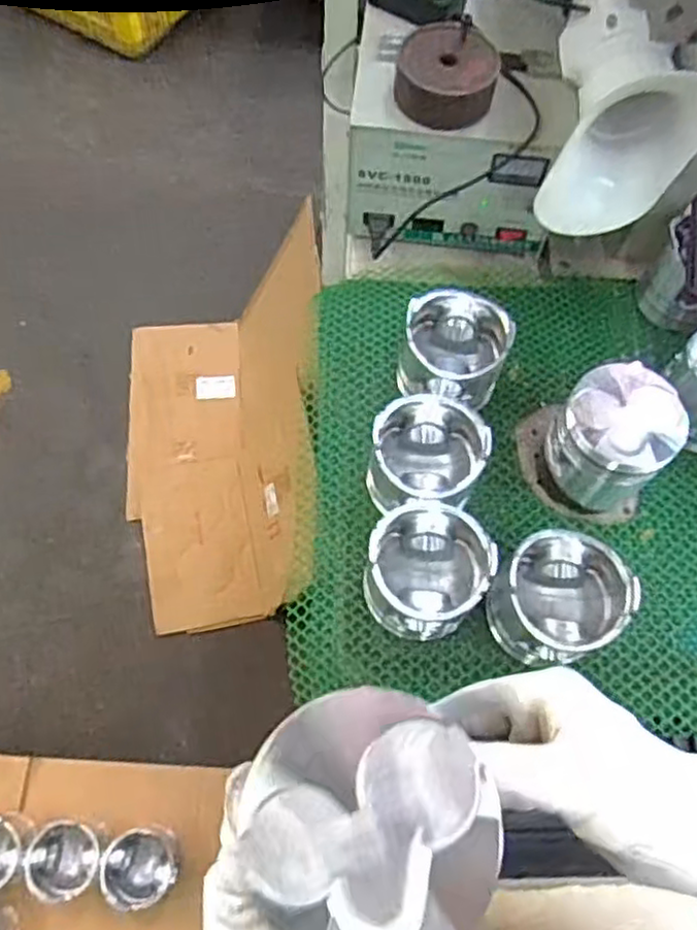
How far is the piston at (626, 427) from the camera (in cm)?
60.0
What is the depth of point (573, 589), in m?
0.519
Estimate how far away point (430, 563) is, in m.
0.521
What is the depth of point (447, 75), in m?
0.620
